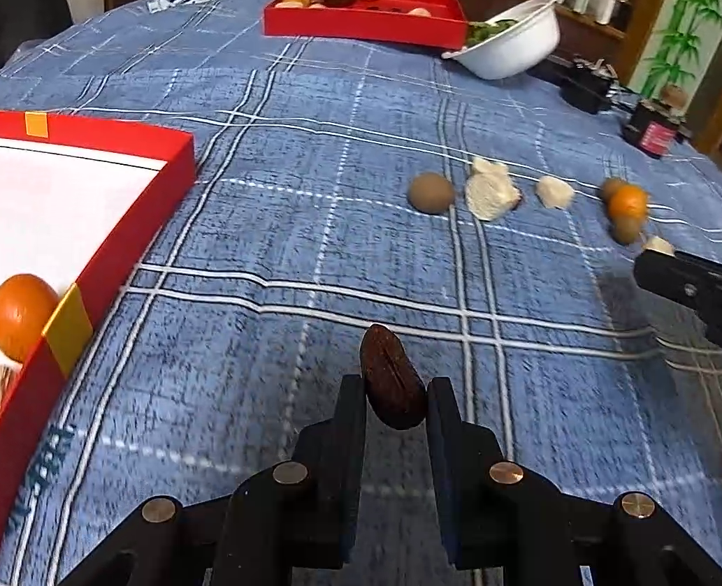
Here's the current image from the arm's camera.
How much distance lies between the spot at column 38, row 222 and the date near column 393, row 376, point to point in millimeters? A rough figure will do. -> roughly 203mm
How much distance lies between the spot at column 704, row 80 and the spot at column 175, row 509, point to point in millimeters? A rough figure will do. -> roughly 1127mm
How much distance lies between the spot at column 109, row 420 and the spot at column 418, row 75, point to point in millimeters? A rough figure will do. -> roughly 401mm
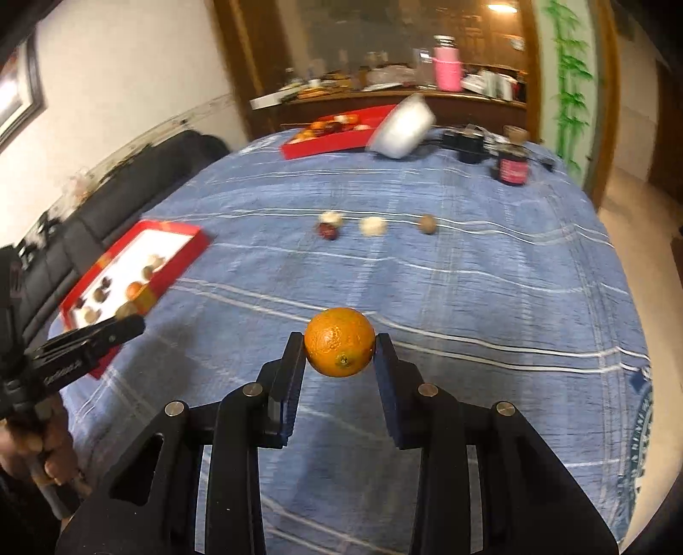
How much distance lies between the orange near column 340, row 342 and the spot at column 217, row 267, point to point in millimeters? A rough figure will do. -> roughly 248mm
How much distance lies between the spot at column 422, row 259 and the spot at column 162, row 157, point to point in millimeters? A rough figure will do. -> roughly 1436mm
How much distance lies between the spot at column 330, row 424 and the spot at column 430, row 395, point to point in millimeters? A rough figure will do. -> roughly 105mm
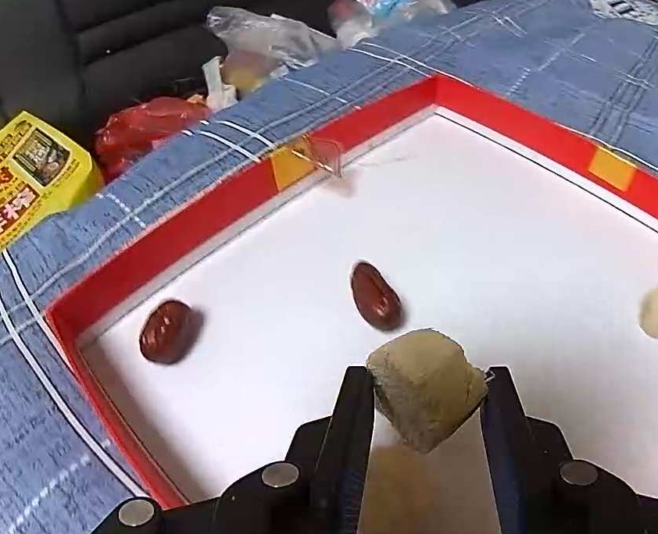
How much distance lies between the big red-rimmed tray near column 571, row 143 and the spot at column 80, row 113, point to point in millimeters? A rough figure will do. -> roughly 914mm
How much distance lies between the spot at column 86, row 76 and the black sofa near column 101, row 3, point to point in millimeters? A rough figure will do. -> roughly 153mm
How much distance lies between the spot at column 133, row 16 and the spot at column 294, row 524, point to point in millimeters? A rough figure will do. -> roughly 1036mm
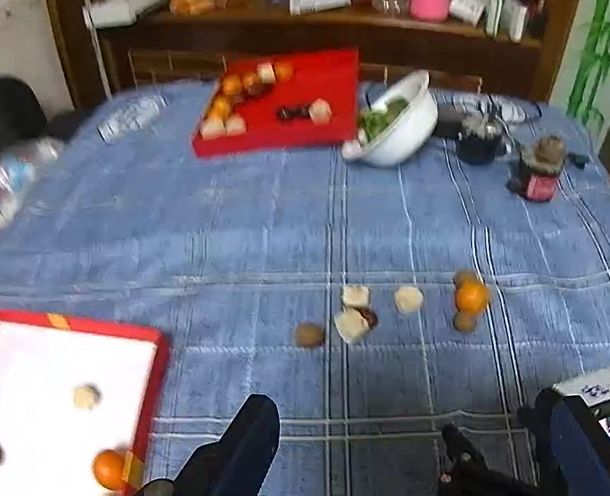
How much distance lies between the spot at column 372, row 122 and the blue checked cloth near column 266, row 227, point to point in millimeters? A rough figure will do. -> roughly 195mm
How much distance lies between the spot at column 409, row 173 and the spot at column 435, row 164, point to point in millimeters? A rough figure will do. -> roughly 43mm
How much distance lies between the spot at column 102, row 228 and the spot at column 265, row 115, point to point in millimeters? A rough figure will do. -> roughly 292mm
